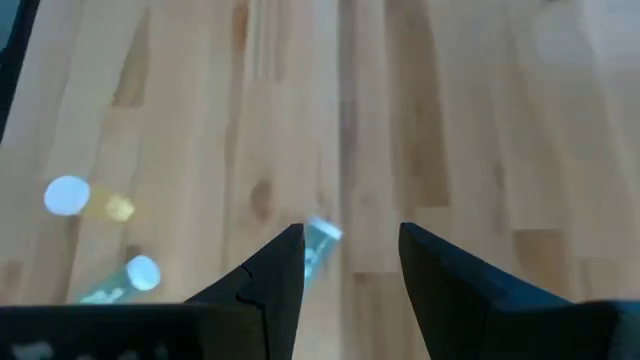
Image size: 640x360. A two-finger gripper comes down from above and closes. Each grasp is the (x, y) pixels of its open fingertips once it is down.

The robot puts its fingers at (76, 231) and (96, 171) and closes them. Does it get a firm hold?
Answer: Yes

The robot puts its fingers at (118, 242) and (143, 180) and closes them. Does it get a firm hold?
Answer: No

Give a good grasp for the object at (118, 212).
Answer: [[85, 233], [110, 173]]

